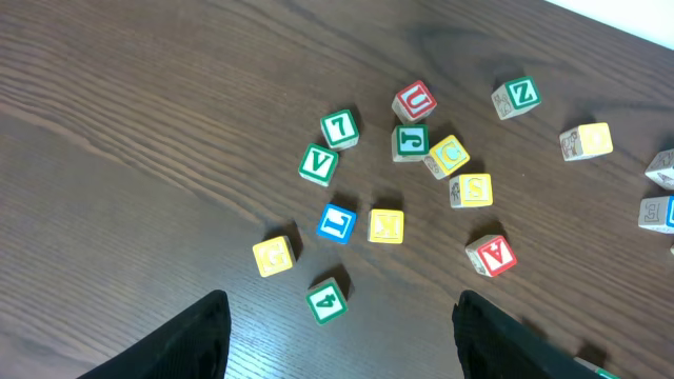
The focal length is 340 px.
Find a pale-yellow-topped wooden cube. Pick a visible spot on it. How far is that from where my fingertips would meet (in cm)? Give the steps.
Where the fingertips would meet: at (335, 310), depth ≈ 9.5 cm
Pale-yellow-topped wooden cube: at (469, 184), depth ≈ 32.1 cm
Ahead = object depth − fingertip depth = 32.1 − 9.5 = 22.6 cm
Right of the fingertips ≈ 12.3 cm
Down from the fingertips ≈ -3.8 cm
Distance = √(ahead² + right² + down²) = √(22.6² + 12.3² + (-3.8)²) = 26.0 cm
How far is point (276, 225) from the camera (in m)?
0.344
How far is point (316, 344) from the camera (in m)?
0.331
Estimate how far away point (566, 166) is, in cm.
35.5
